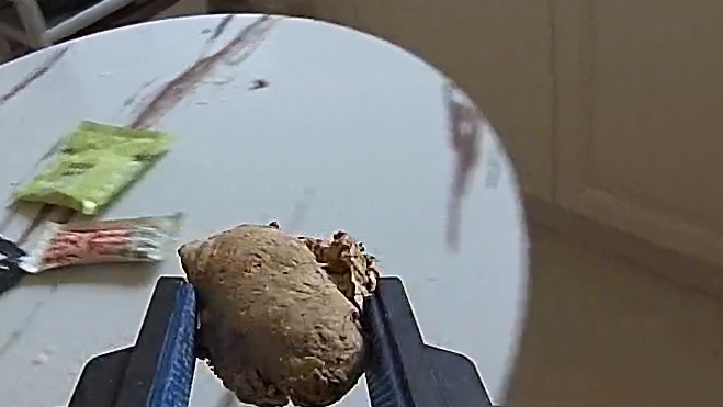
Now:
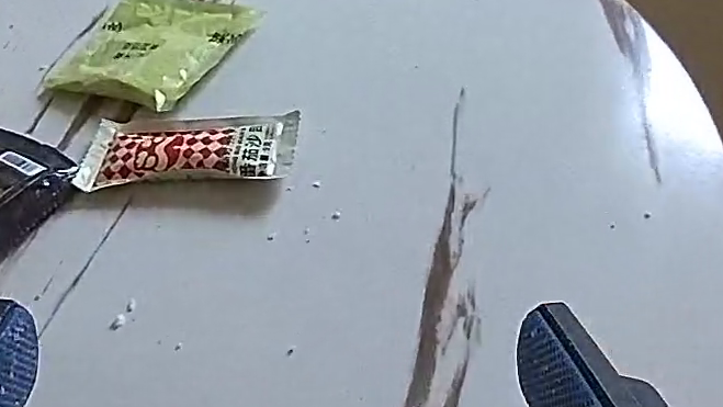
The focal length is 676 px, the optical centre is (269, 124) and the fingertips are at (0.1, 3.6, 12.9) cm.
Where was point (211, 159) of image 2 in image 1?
[116, 248]
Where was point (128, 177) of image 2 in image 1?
[61, 261]
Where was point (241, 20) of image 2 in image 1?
[159, 143]
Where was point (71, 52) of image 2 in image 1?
[36, 170]
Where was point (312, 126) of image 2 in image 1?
[193, 222]
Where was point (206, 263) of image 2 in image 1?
[103, 320]
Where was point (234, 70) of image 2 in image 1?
[146, 183]
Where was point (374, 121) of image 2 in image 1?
[238, 216]
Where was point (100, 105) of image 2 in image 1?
[50, 211]
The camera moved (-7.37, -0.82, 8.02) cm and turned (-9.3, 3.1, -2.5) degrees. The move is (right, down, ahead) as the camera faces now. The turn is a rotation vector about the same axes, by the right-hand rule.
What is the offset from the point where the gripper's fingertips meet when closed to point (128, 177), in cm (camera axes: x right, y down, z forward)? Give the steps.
Match in image 1: (61, 261)
Lens distortion: too large to triangulate
Depth by eye ~ 25.0 cm
Right of the camera = (x - centre x) * depth / focal length = (128 - 269) * 25.0 / 676 = -5.2 cm
Down from the camera = (y - centre y) * depth / focal length = (177 - 124) * 25.0 / 676 = 2.0 cm
From the fingertips = (right, down, depth) - fingertips = (-5.2, 2.0, 25.0) - (0.1, 3.6, 12.9) = (-5.3, -1.6, 12.1) cm
Between the fingers? no
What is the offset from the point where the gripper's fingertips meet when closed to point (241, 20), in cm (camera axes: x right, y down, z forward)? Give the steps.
Match in image 1: (159, 143)
Lens distortion: small
With the camera's turn undone = (159, 143) rotated by (9.3, -3.1, 2.5) degrees = (121, 27)
Disparity in x = 121 - 241 = -120 px
Pixels from centre = 121 - 269 = -148 px
Depth = (focal length * move right - pixels from centre * move ahead) / disparity = (676 * (-7.37) - (-148) * 8.02) / (-120) = (-4982.12 - (-1186.96)) / (-120) = -3795.16 / (-120) = 31.6 cm
Right of the camera = (x - centre x) * depth / focal length = (241 - 269) * 31.6 / 676 = -1.3 cm
Down from the camera = (y - centre y) * depth / focal length = (20 - 124) * 31.6 / 676 = -4.9 cm
From the fingertips = (right, down, depth) - fingertips = (-1.3, -4.9, 31.6) - (0.1, 3.6, 12.9) = (-1.4, -8.5, 18.7) cm
Between the fingers? no
